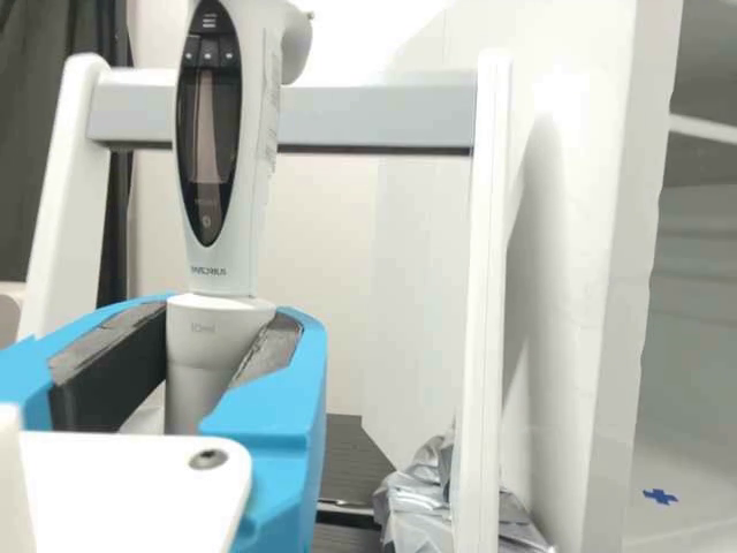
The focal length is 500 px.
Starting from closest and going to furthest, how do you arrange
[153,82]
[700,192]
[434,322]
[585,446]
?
[585,446] → [153,82] → [434,322] → [700,192]

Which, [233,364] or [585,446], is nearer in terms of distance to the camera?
[233,364]

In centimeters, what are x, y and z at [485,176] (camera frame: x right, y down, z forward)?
(6.4, -5.6, 28.5)

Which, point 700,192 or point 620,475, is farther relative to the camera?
point 700,192

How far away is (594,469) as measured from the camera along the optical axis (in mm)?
284

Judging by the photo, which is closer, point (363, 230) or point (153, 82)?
point (153, 82)

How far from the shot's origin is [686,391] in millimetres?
527

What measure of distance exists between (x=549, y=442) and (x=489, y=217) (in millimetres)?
144

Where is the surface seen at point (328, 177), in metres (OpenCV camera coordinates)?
(-0.097, -0.215, 1.096)

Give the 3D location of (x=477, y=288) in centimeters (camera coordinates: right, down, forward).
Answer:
(5.7, 0.7, 27.5)

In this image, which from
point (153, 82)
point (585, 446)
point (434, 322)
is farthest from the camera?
point (434, 322)

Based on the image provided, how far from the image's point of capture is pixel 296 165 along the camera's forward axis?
110.7 cm

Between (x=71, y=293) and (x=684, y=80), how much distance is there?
52.9 centimetres

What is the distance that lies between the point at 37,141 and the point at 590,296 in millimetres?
1109

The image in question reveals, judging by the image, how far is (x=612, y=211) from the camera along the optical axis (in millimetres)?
270

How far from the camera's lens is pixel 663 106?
0.892 ft

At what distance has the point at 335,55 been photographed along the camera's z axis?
1060 mm

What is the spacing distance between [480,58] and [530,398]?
21.4 cm

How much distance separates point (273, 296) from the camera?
3.668ft

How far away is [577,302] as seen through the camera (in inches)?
11.39

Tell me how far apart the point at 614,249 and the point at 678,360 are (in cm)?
34.5

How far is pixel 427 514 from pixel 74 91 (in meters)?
0.35

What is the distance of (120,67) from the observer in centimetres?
110.0
